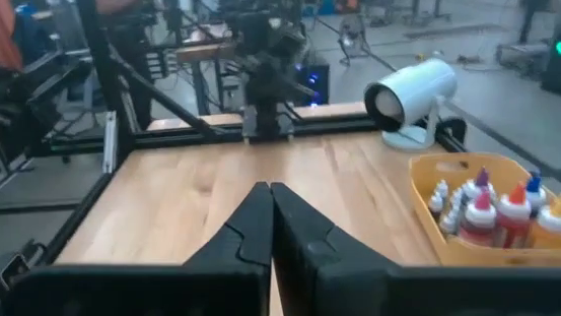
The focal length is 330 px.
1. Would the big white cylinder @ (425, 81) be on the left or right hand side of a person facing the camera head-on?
left
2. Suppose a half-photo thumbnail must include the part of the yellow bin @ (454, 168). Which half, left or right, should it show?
right
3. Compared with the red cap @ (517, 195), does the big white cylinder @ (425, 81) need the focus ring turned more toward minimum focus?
no
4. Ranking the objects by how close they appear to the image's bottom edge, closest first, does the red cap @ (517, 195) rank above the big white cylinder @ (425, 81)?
yes
